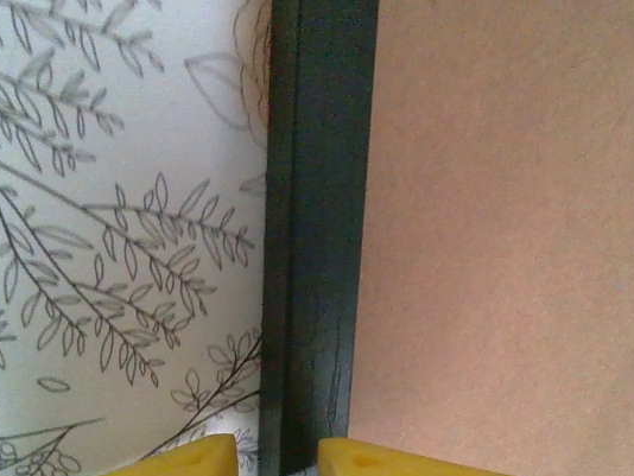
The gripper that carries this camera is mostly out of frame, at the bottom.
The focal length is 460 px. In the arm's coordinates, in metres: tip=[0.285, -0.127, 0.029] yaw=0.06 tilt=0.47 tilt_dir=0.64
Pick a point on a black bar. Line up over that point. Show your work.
Black bar: at (324, 40)
Going straight down, the gripper lands at: (299, 454)
Gap right in the image ~ 0.007 m
Gap up in the image ~ 0.079 m
Image right, in the arm's axes = (cos(yaw), sin(yaw)) = (cos(0.06), sin(0.06)) = (0.998, 0.060)
Image up, in the arm's axes = (-sin(yaw), cos(yaw)) = (-0.060, 0.998)
Move = gap right * image right + gap up * image up = 0.007 * (0.998, 0.060) + 0.079 * (-0.060, 0.998) = (0.002, 0.079) m
New position = tip + move = (0.285, -0.127) + (0.002, 0.079) = (0.287, -0.048) m
Length of the move = sqrt(0.002**2 + 0.079**2) = 0.079 m
Lined up to begin with (within 0.02 m)? 0.079 >= 0.02, so no
